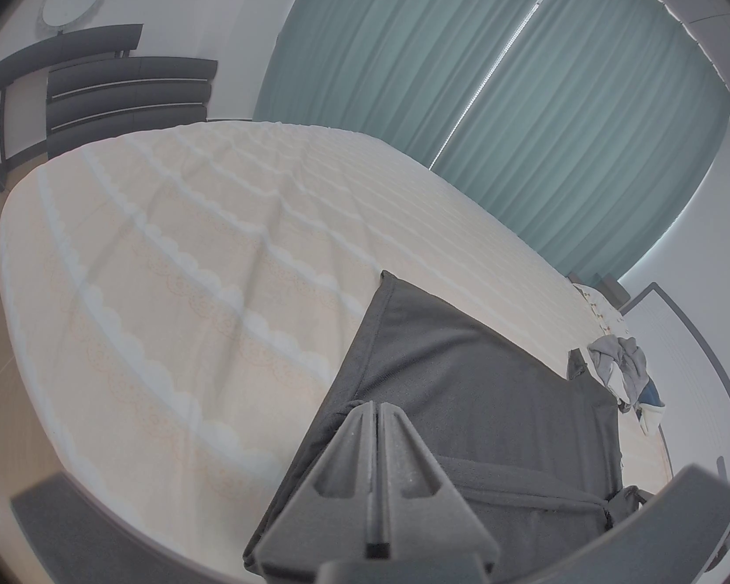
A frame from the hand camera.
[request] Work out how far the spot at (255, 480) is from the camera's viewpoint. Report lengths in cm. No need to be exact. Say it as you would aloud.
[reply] ten centimetres
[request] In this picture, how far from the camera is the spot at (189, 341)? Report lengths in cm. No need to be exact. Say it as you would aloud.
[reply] thirteen centimetres
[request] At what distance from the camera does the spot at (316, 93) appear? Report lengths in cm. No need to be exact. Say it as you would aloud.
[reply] one hundred forty-one centimetres
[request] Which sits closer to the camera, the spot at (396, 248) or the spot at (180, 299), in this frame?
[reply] the spot at (180, 299)
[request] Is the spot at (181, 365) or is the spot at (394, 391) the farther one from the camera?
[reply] the spot at (394, 391)
